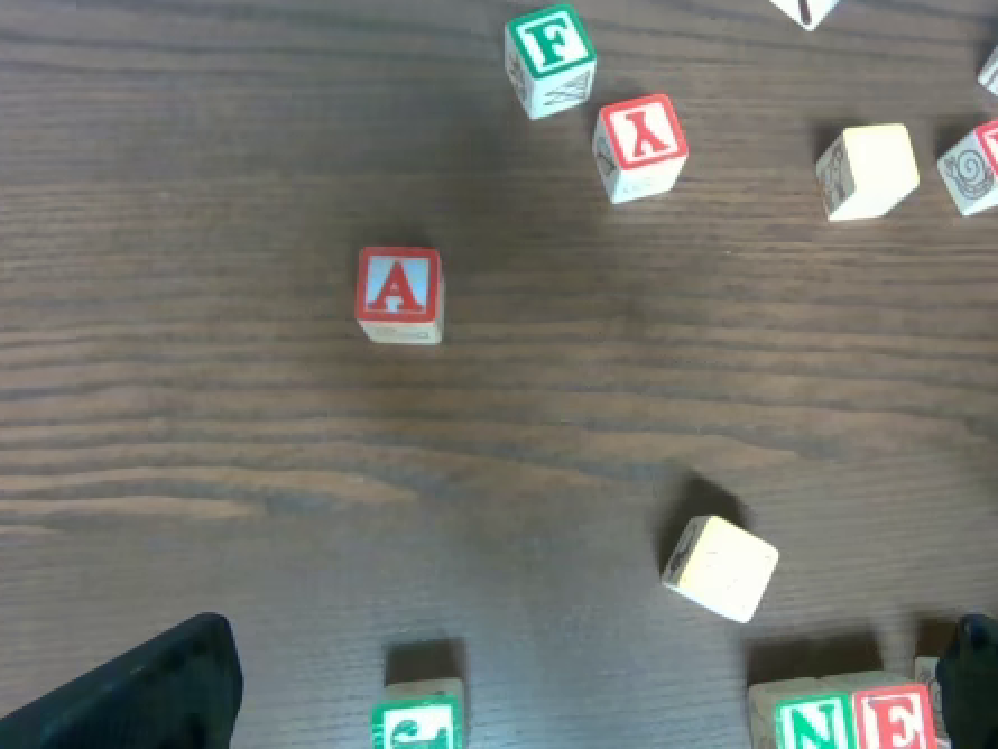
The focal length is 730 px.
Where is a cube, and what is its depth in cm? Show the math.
Pixel: (550, 59)
Edge pixels: (510, 75), (592, 45)
Size in pixels = √((592 − 510)² + (75 − 45)²) = 87 px
Actual size ≈ 3.7 cm
Depth = focal length × actual size / size in pixels = 730 × 3.7 / 87 = 31.0 cm
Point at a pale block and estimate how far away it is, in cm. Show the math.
Pixel: (871, 162)
Edge pixels: (857, 129), (877, 216)
Size in pixels = √((877 − 857)² + (216 − 129)²) = 89 px
Actual size ≈ 4.0 cm
Depth = focal length × actual size / size in pixels = 730 × 4.0 / 89 = 32.8 cm
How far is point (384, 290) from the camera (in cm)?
27.5
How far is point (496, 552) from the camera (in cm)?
29.1
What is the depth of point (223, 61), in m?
0.32
